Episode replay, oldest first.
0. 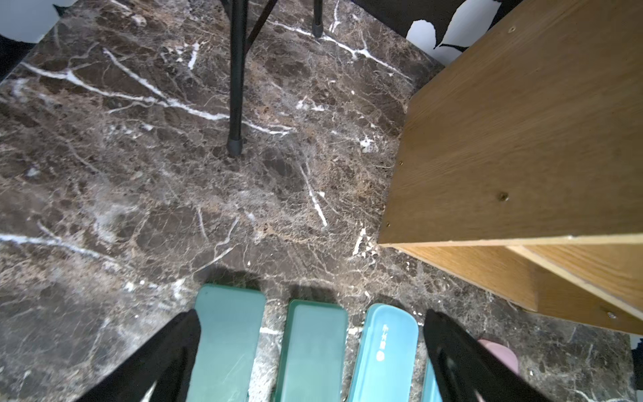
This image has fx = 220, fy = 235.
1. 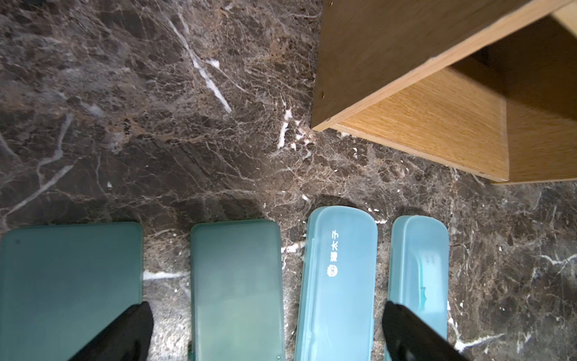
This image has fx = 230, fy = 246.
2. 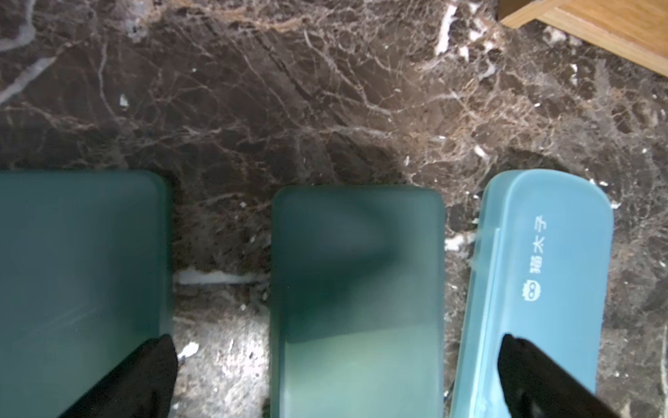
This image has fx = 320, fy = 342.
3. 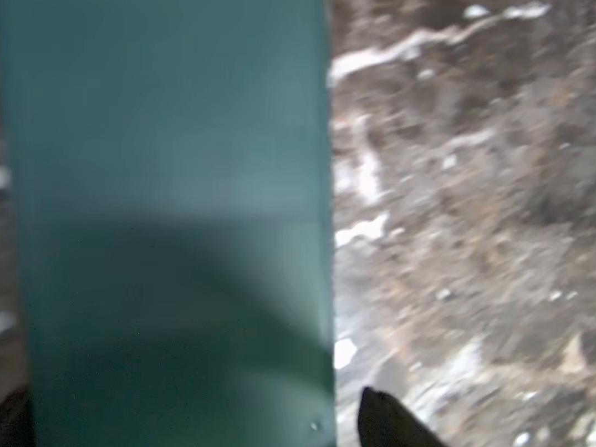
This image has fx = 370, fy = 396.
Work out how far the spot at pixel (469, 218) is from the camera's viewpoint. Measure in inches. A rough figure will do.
6
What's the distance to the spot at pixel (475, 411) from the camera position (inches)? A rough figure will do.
6
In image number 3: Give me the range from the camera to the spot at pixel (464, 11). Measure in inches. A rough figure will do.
5
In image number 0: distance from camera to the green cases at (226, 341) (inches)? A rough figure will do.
9
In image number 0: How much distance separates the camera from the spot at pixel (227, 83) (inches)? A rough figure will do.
12
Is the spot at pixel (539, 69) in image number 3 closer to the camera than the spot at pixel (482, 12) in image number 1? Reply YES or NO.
NO
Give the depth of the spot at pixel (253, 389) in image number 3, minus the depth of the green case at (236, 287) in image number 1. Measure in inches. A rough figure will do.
-3
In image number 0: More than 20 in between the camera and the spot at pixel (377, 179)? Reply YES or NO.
NO
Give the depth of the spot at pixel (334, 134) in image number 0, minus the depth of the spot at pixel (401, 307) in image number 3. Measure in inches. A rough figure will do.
8
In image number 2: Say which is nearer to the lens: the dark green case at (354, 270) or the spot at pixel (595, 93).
dark green case at (354, 270)
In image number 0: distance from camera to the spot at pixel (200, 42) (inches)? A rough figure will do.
12
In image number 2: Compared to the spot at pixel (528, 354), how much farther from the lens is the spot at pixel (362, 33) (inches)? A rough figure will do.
2
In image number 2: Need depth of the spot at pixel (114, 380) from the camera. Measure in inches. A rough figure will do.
3
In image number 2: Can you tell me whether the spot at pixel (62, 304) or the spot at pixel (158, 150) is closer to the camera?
spot at pixel (62, 304)
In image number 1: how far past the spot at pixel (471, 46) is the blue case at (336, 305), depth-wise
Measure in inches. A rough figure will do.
3
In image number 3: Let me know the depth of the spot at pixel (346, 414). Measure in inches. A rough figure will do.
5
